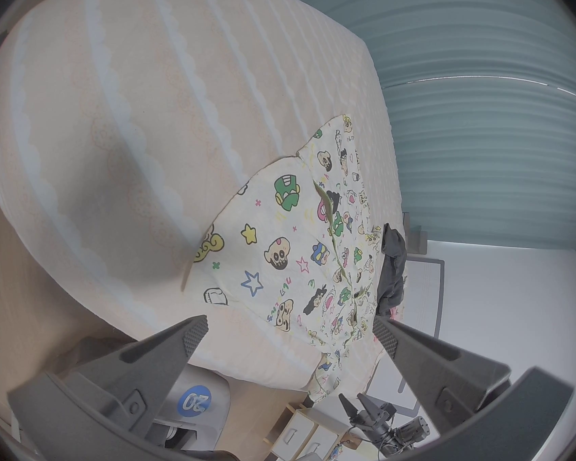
i need the depth for pixel (183, 182)
Answer in inches. Roughly is fine. Reply in plain English.

The depth is 5 in.

Depth of pixel (336, 348) from the viewer? Answer in inches. Roughly is fine. Reply in plain English.

Roughly 16 in from the viewpoint.

Could you tell me how far apart pixel (321, 241) and pixel (186, 173) really are? Answer in inches. Roughly is fine. Reply in plain English.

roughly 9 in

Depth to pixel (321, 241), please. Answer in inches. Roughly is fine. Reply in plain English.

It's about 11 in away.

Let me check the distance from pixel (336, 348) to pixel (382, 216). Answer in inches. Roughly is fine. Reply in plain English.

I'd say 23 in.

